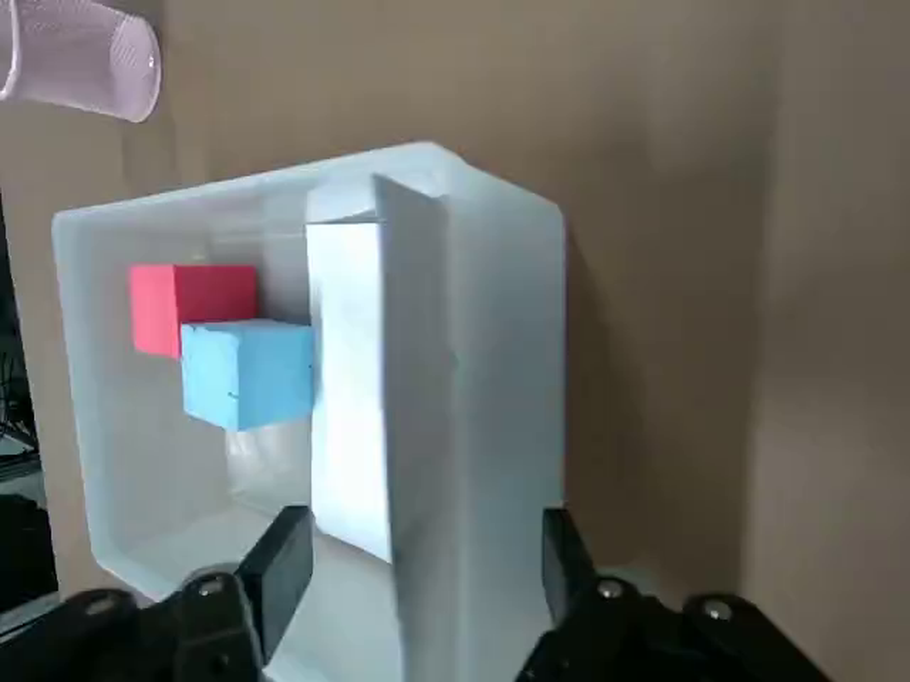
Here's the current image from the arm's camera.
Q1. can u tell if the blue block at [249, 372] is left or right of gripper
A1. Left.

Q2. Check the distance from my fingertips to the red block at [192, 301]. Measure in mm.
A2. Around 279 mm to the red block at [192, 301].

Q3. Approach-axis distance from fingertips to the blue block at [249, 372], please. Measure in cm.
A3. 17.8 cm along the approach axis.

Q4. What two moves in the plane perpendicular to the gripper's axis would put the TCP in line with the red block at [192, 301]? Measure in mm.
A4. The gripper should go 171 mm to the left and 55 mm up.

